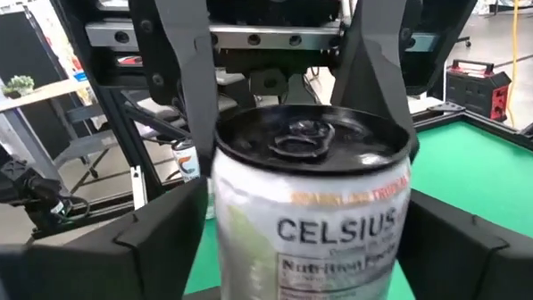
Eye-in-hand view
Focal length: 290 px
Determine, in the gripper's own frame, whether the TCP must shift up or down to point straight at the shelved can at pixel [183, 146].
It's down in the gripper's frame.
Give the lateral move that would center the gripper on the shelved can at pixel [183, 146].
Looks like 15.9 centimetres to the left.
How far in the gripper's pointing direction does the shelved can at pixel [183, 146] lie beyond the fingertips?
About 38.6 centimetres, forward only.
